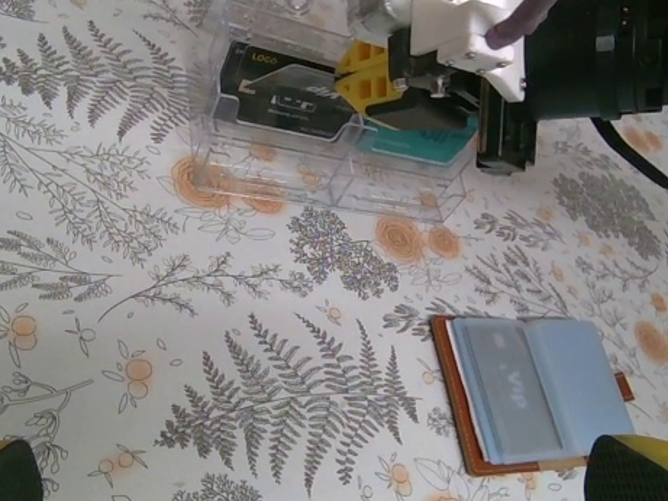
Q: Taking the spot at pixel (x=44, y=329) as the reference, how far behind it is the teal card at (x=419, y=142) in depth in inches? A rough figure will do. Write numbers in words.
A: Five inches.
Q: From this vantage point, how far off is the tray at (x=267, y=132) in inches? A rough figure will do. Write numbers in words.
A: Fourteen inches.
Q: Work out how far the spot at pixel (x=583, y=330) is from the tray at (x=267, y=132). I need it in inches. A rough figure will do. Write numbers in words.
A: Eleven inches.
Q: Which is nearer in depth, the spot at pixel (x=61, y=485) or the spot at pixel (x=471, y=422)?
A: The spot at pixel (x=61, y=485).
Q: distance camera the spot at pixel (x=583, y=330)
I need it in inches. A rough figure will do. Write numbers in words.
A: Seventeen inches.
Q: Estimate the distance between the camera and the spot at pixel (x=357, y=229). I need it in inches. A rough figure will do. Write numbers in words.
A: Sixteen inches.
Q: The teal card at (x=419, y=142) to the spot at pixel (x=44, y=329), how far in inches? A rough figure will do. Write numbers in words.
A: Eleven inches.
Q: Guess how far the spot at pixel (x=341, y=410) is from the lens. I need it in inches. A rough figure will do. Write numbers in words.
A: Thirteen inches.
